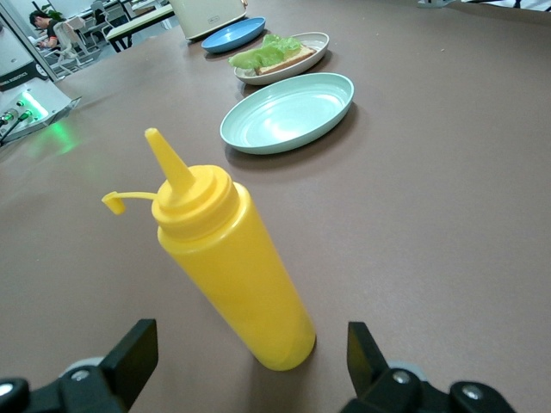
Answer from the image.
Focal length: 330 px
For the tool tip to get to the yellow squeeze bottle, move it 2 centimeters left, 5 centimeters up and 2 centimeters back.
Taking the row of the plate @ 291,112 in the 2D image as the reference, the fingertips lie below it.
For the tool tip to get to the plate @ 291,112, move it 3 centimeters right, 16 centimeters up and 35 centimeters forward.
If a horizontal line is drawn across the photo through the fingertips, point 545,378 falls below it.
